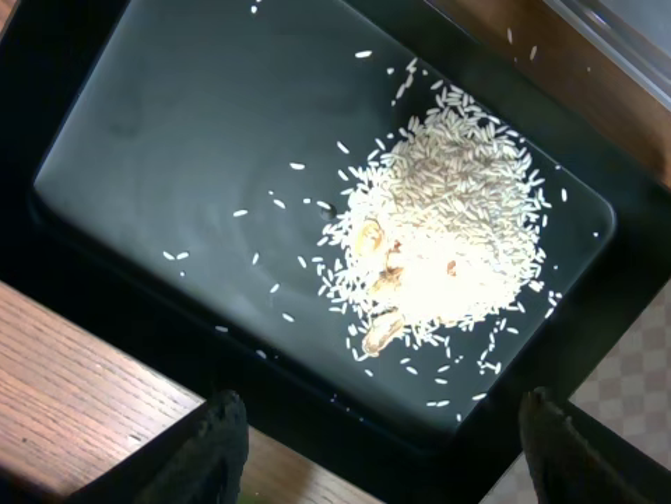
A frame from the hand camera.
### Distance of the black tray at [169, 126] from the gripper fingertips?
That's about 0.176 m.

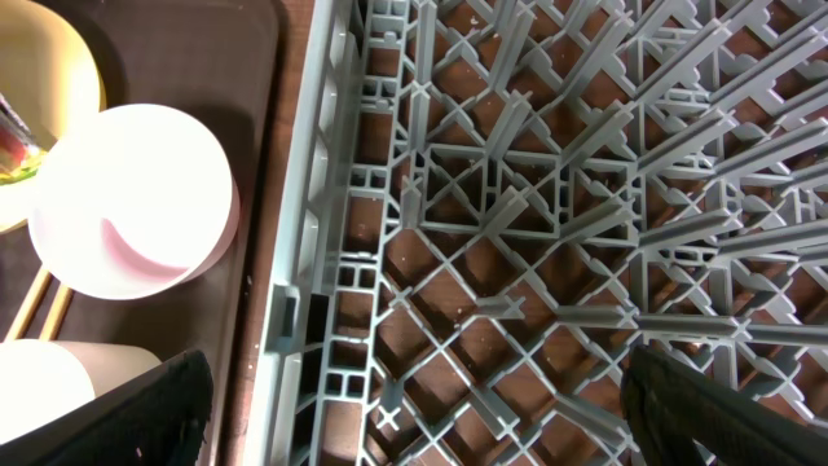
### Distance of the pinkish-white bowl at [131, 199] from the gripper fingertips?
That's about 0.278 m.

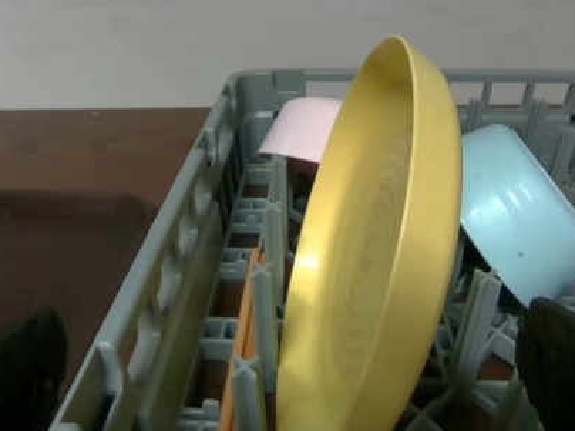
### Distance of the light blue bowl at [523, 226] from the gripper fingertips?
That's about 0.196 m.

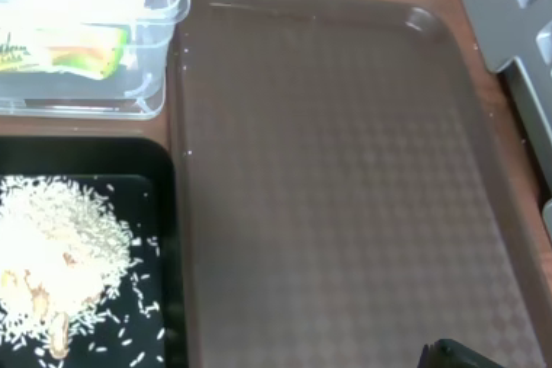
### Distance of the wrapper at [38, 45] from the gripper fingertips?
That's about 0.286 m.

